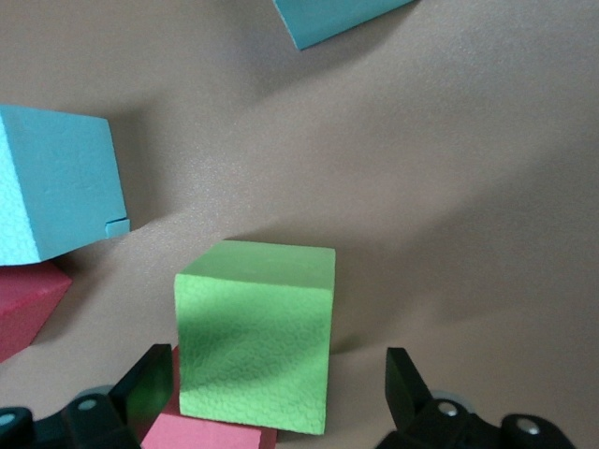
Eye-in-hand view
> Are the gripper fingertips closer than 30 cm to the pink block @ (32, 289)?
yes
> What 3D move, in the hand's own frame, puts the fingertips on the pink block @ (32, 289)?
12.9 cm left, then 2.9 cm up, then 2.3 cm forward
